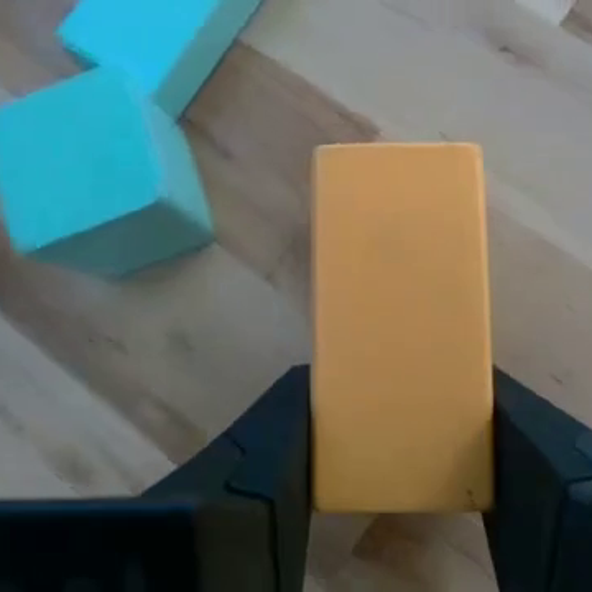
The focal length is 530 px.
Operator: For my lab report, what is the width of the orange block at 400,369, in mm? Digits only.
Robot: 28
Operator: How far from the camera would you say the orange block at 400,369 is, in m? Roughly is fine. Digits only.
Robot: 0.08
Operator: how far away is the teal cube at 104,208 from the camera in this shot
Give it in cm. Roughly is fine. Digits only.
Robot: 10
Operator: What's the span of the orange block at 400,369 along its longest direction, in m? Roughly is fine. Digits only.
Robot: 0.06
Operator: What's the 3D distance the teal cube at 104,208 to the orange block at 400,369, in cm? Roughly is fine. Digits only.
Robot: 6
